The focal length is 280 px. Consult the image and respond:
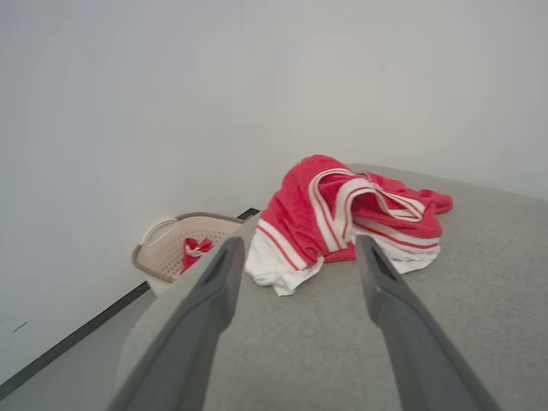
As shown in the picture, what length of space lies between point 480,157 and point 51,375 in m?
0.99

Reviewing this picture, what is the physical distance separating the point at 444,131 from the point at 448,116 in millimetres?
32

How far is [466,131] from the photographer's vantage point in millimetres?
538

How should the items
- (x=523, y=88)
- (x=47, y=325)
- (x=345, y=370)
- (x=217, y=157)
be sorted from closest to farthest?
(x=345, y=370) < (x=523, y=88) < (x=47, y=325) < (x=217, y=157)

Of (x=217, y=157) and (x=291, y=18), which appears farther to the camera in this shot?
(x=217, y=157)

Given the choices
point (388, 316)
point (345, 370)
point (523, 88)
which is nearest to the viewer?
point (388, 316)

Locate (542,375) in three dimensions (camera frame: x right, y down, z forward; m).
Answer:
(0.198, 0.127, 0.182)

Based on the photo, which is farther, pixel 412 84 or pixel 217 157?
pixel 217 157

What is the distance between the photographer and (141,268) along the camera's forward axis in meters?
0.67

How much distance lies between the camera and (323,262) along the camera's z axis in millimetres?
307

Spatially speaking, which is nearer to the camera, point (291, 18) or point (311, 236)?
point (311, 236)

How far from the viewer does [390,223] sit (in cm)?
27.6

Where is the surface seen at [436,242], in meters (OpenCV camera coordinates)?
(0.173, 0.040, 0.283)

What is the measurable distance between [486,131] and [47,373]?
1.02m

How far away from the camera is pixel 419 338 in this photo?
0.199 feet

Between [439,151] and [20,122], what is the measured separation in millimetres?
793

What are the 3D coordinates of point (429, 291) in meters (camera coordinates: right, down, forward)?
(0.148, 0.083, 0.254)

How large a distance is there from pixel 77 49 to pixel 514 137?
2.739ft

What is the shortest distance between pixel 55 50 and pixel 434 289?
0.68 meters

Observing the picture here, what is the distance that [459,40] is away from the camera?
18.38 inches

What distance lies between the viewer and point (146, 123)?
0.66 meters

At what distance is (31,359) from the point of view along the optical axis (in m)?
0.59

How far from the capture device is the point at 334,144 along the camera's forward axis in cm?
73.2
